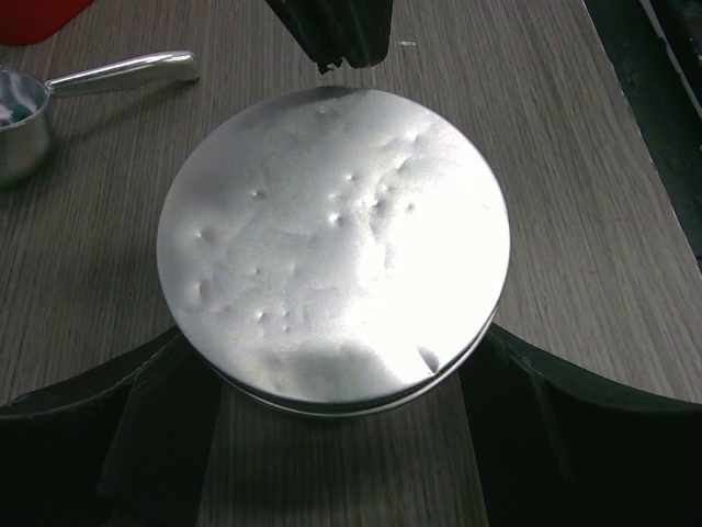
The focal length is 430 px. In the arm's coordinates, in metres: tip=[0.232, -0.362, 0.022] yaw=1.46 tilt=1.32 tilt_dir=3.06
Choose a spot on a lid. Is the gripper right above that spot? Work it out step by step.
Lid: at (332, 247)
Where the gripper would land: (342, 318)
Gap right in the image ≈ 0.004 m
Gap up in the image ≈ -0.003 m
Image right, in the arm's axes = (cos(yaw), sin(yaw)) = (cos(1.46), sin(1.46)) = (0.111, 0.994)
Image up, in the arm's axes = (-sin(yaw), cos(yaw)) = (-0.994, 0.111)
Move = gap right · image right + gap up · image up = 0.004 · (0.111, 0.994) + (-0.003) · (-0.994, 0.111) = (0.003, 0.004) m
New position = tip + move = (0.232, -0.362) + (0.003, 0.004) = (0.235, -0.358) m
Distance to move = √(0.003² + 0.004²) = 0.005 m
Lined up (within 0.02 m)? 0.005 < 0.02, so yes
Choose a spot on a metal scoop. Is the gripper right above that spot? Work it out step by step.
Metal scoop: at (25, 96)
Where the gripper would land: (342, 318)
Gap right in the image ≈ -0.137 m
Gap up in the image ≈ 0.099 m
Image right, in the arm's axes = (cos(yaw), sin(yaw)) = (cos(1.46), sin(1.46)) = (0.111, 0.994)
Image up, in the arm's axes = (-sin(yaw), cos(yaw)) = (-0.994, 0.111)
Move = gap right · image right + gap up · image up = -0.137 · (0.111, 0.994) + 0.099 · (-0.994, 0.111) = (-0.114, -0.125) m
New position = tip + move = (0.232, -0.362) + (-0.114, -0.125) = (0.118, -0.487) m
Distance to move = √((-0.114)² + (-0.125)²) = 0.169 m
Lined up (within 0.02 m)? 0.169 ≥ 0.02, so no
